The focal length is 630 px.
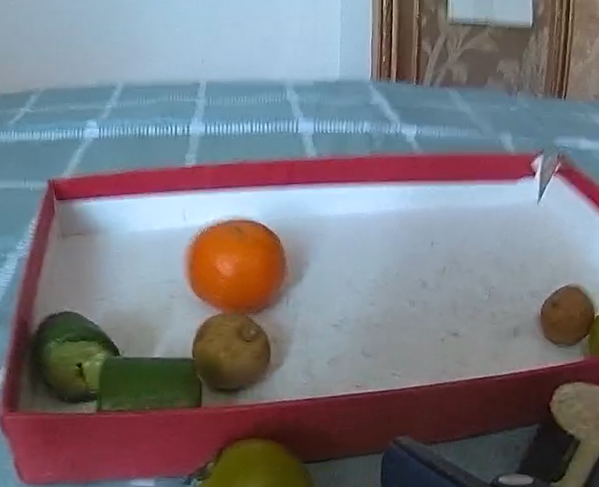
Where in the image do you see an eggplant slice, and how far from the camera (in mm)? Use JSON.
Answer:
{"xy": [584, 439], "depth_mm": 178}

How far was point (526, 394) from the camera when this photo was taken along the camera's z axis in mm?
209

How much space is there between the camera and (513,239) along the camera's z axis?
1.185 feet

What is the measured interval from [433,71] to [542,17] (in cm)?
24.6

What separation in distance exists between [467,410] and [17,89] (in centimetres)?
78.0

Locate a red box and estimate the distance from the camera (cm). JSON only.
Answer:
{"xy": [158, 443], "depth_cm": 18.1}

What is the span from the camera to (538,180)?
40.2cm

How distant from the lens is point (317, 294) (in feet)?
0.970

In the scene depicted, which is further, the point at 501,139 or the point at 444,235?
the point at 501,139

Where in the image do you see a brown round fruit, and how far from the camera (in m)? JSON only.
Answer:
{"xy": [230, 351], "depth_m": 0.220}

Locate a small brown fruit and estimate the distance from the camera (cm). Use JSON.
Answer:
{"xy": [567, 313], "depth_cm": 26.4}

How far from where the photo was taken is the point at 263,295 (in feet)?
0.884

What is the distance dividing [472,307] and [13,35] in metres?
0.725

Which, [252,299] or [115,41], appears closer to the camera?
[252,299]

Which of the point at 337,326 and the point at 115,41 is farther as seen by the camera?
the point at 115,41

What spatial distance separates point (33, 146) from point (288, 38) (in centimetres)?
53.0

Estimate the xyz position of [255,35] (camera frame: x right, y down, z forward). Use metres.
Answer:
(-0.056, -0.306, 0.892)

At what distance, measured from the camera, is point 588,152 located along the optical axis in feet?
1.764

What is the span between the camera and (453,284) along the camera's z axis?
0.314m

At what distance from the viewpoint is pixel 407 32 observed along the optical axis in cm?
87.9

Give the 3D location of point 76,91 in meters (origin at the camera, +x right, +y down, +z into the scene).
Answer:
(-0.235, -0.168, 0.638)
